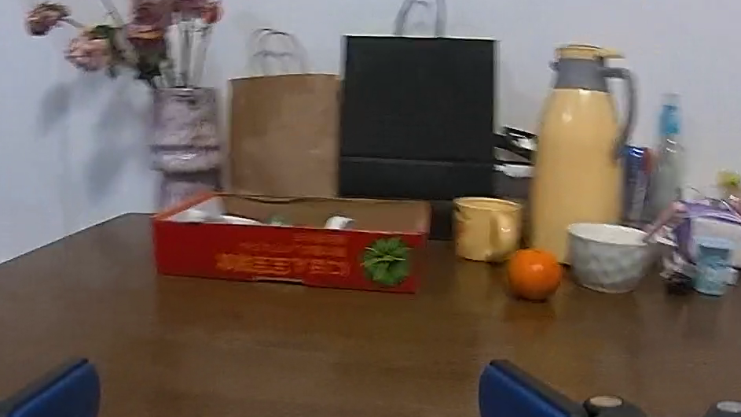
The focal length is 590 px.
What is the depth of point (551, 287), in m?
0.61
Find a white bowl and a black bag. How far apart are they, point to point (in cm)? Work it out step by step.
White bowl: at (607, 256), depth ≈ 62.8 cm
Black bag: at (419, 113), depth ≈ 91.6 cm
Difference across the image ≈ 27.7 cm
Depth difference = 91.6 - 62.8 = 28.8 cm
Total distance = sqrt(difference across the image^2 + depth difference^2) = sqrt(27.7^2 + 28.8^2) = 40.0 cm
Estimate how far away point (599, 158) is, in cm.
73.5
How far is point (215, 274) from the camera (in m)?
0.71
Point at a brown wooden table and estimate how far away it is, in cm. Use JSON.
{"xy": [289, 366], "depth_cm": 47.7}
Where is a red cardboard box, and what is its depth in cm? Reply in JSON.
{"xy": [289, 259], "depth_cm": 68.4}
